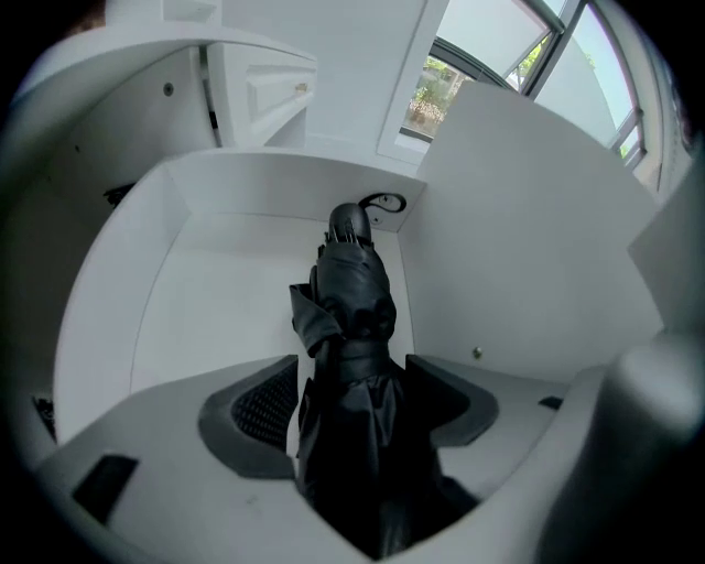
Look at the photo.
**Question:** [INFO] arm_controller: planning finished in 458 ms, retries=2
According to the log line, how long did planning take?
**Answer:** Planning took 458 ms.

**Question:** Report the depth value at the point at [270, 159]. I need it in centimeters. A rough figure will do.
**Answer:** 13

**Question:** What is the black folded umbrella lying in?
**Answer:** An open white drawer

**Question:** What's the depth to the open white drawer near [209, 285]? I need it in centimeters. A rough figure will do.
**Answer:** 14

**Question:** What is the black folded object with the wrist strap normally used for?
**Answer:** It is used to keep a person dry in the rain.

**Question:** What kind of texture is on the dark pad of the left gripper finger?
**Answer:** A fine mesh-like grid

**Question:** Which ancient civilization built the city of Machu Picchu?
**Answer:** The Inca

**Question:** Work out how far the open white drawer near [209, 285] is from the point at [339, 311]. I need it in centimeters. A rough figure will do.
**Answer:** 15

**Question:** Would you say the point at [464, 307] is behind the point at [354, 141], depth-wise, from the camera's view? Yes or no?
**Answer:** no

